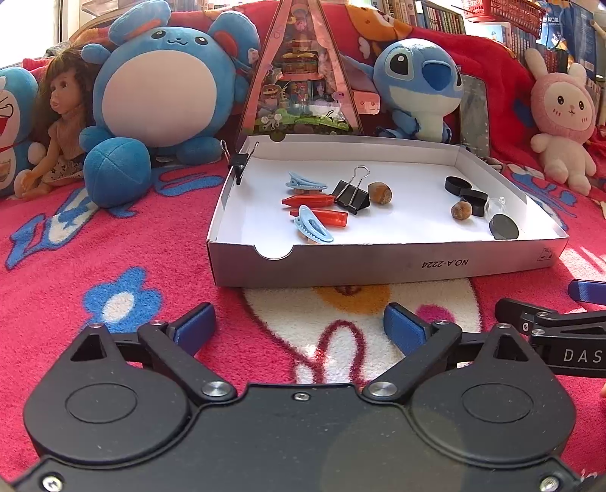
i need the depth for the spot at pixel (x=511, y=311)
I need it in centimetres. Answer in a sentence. The z-distance from the camera to the spot at pixel (x=511, y=311) is 13.1 cm.
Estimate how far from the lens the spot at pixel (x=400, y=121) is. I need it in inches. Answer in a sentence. The spot at pixel (x=400, y=121) is at a depth of 14.4 in.
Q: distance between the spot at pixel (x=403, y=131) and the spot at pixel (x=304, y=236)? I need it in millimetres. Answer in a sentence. The spot at pixel (x=403, y=131) and the spot at pixel (x=304, y=236) are 262 mm apart.
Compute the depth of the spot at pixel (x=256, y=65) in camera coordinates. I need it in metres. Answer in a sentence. Along the camera's viewing axis, the spot at pixel (x=256, y=65) is 0.327 m out.
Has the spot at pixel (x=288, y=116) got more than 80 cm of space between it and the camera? no
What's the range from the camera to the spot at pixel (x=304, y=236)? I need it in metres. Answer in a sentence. The spot at pixel (x=304, y=236) appears at a camera distance of 0.212 m.
